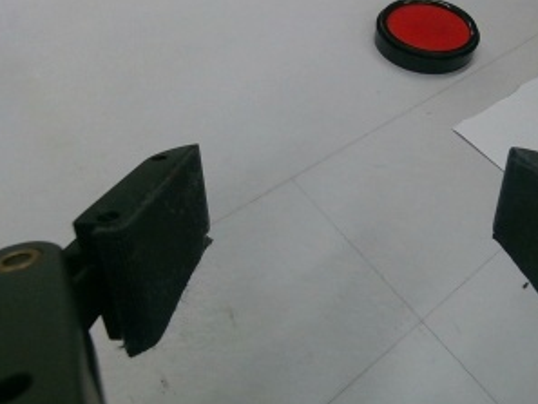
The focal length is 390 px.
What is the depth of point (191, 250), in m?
0.095
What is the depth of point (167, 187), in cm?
8.4
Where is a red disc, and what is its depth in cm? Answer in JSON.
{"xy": [426, 26], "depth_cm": 26.2}
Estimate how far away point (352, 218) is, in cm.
19.0
